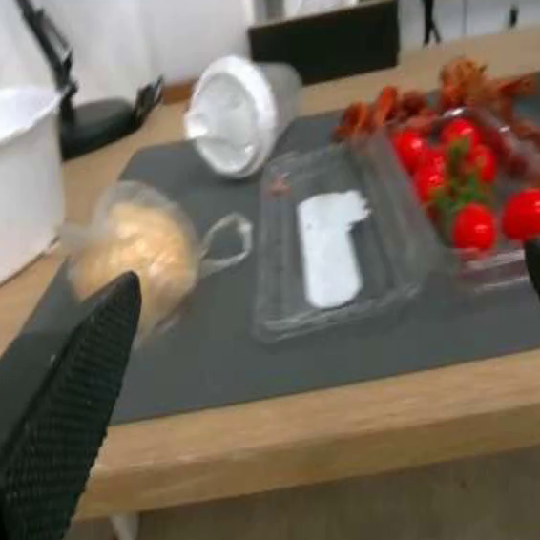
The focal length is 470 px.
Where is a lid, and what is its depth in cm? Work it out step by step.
Pixel: (229, 123)
Edge pixels: (192, 93), (270, 137)
Apparent span = √((270 - 192)² + (137 - 93)²) = 90 px
Real span ≈ 8.5 cm
Depth = focal length · real span / apparent span = 470 · 8.5 / 90 = 44.4 cm
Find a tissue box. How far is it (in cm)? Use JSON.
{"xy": [343, 42], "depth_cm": 71.4}
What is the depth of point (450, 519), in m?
1.049
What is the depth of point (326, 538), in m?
1.056
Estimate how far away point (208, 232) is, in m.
0.400
